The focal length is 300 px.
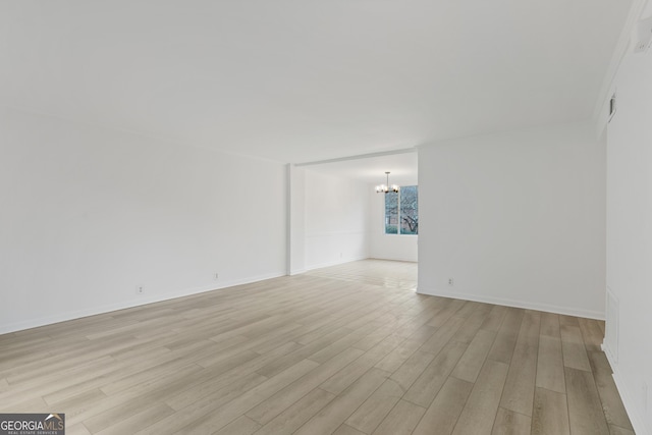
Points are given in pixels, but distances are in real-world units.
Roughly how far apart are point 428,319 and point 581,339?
1.53 metres

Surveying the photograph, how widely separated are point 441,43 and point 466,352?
8.84 feet

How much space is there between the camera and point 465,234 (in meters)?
4.77

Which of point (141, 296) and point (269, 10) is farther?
point (141, 296)

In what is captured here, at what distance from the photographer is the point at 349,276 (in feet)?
22.6

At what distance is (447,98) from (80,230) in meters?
4.80

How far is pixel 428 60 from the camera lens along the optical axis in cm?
246

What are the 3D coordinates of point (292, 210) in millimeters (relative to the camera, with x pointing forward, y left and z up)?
(6949, 766, 165)

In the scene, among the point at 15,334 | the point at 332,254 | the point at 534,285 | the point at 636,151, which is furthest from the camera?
the point at 332,254

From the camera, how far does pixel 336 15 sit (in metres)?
1.92

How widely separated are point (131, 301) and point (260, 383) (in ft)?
10.3

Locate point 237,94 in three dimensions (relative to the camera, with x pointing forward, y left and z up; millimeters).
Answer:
(3111, 913, 1278)

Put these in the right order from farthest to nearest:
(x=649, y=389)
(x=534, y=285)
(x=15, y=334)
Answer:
1. (x=534, y=285)
2. (x=15, y=334)
3. (x=649, y=389)

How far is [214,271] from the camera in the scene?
550 cm

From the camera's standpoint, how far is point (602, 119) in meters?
3.31

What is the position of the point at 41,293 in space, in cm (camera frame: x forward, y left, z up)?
(363, 344, -92)

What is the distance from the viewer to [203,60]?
2.47 m

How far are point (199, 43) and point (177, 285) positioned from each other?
395cm

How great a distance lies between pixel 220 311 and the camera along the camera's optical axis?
4.20 metres

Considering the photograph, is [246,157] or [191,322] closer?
[191,322]

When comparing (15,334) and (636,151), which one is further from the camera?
(15,334)

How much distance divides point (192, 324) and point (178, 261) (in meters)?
1.64

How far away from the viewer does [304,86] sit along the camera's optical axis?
2.92 meters
